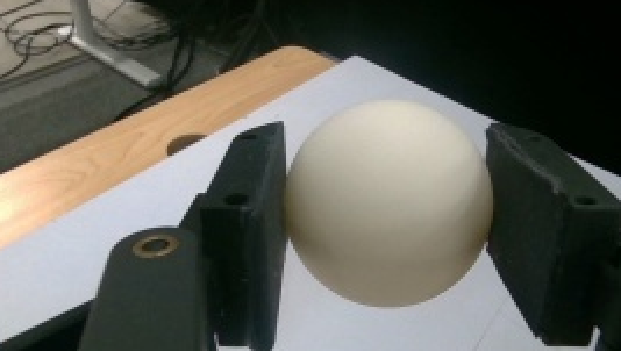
Depth to the cream-white ball at (389, 203), please. Use inches. Reply in plain English. Its depth is about 3.9 inches.
Is the camera more than 30 inches away from the spot at pixel (45, 215)? (yes/no) No
Can you tell me whether the spot at pixel (331, 303) or the spot at pixel (310, 40) is closer to the camera? Reply in plain English. The spot at pixel (331, 303) is closer to the camera.
